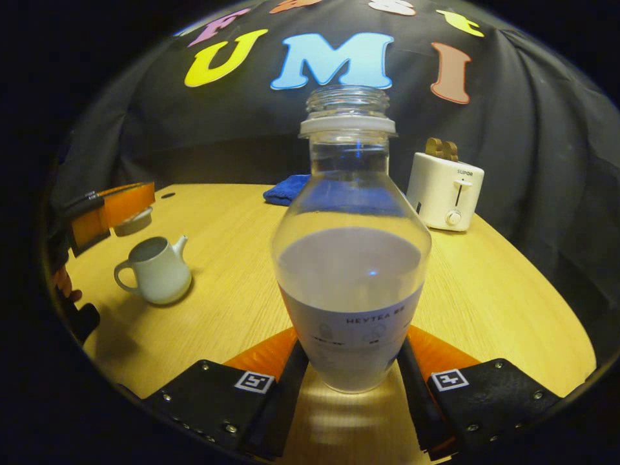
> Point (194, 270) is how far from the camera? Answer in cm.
About 25.7 cm.
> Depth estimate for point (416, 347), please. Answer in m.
About 0.091 m.
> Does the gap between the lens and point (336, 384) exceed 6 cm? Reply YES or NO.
YES.
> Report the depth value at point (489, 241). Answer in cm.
About 29.7 cm.
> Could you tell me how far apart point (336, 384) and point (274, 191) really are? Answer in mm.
About 435 mm.
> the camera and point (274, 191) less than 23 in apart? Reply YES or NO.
YES.
